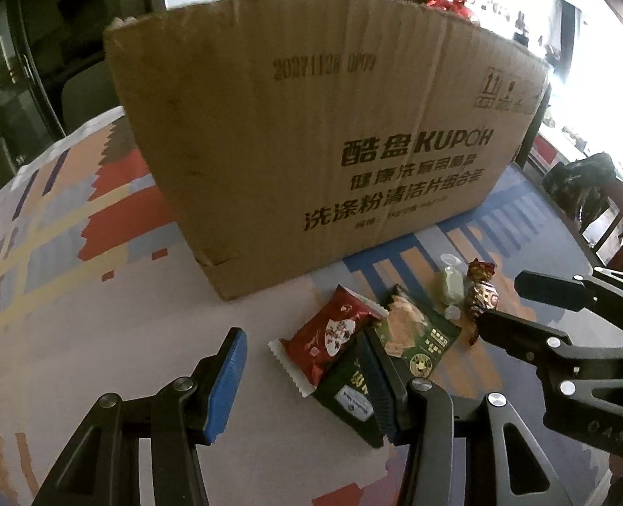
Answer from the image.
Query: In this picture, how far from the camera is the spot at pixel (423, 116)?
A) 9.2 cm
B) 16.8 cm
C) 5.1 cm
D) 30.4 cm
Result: A) 9.2 cm
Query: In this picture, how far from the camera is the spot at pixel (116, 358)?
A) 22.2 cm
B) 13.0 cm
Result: B) 13.0 cm
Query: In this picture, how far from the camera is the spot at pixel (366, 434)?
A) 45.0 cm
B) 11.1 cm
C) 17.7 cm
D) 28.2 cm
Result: B) 11.1 cm
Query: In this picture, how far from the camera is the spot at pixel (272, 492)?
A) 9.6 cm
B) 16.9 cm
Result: A) 9.6 cm
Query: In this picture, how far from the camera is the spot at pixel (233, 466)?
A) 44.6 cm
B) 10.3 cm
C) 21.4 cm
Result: B) 10.3 cm
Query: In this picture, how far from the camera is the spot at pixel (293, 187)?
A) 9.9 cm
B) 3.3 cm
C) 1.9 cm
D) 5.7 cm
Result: A) 9.9 cm
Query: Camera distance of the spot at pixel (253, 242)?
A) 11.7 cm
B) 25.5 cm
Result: A) 11.7 cm
